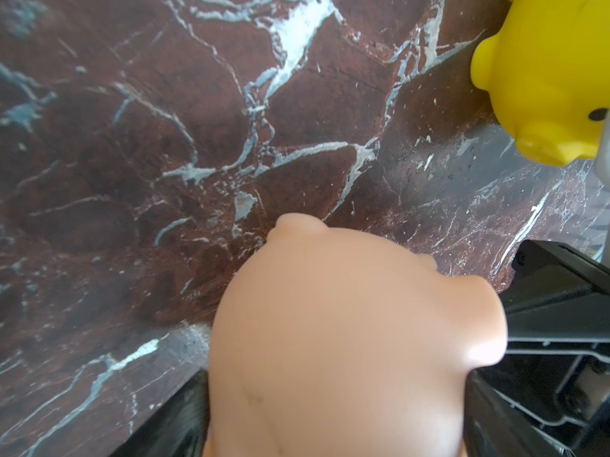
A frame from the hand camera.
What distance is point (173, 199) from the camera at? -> About 120 millimeters.
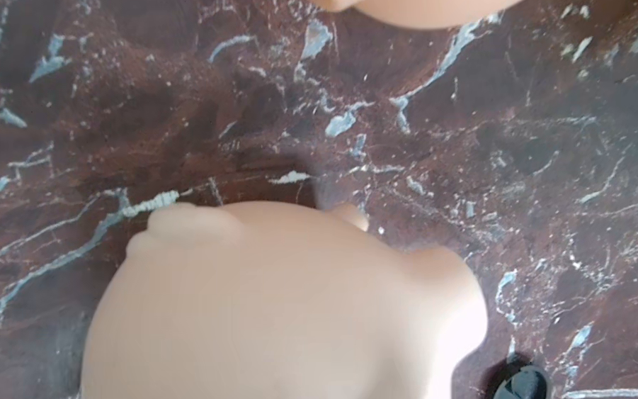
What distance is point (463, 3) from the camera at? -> About 119 millimeters.
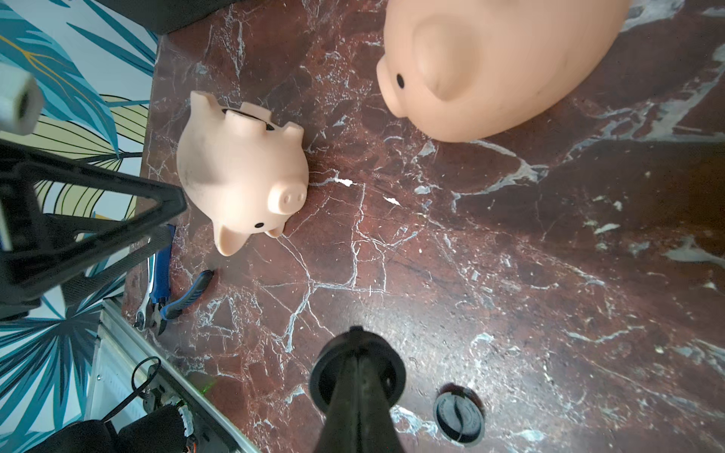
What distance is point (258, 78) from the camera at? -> About 311 millimeters.
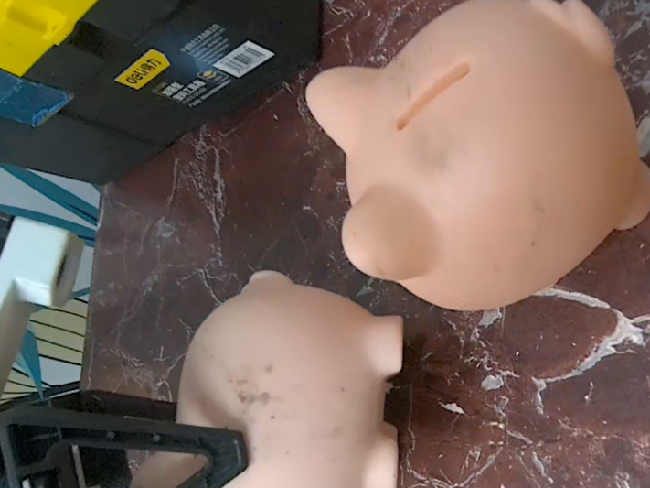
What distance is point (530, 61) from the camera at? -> About 201 millimeters.
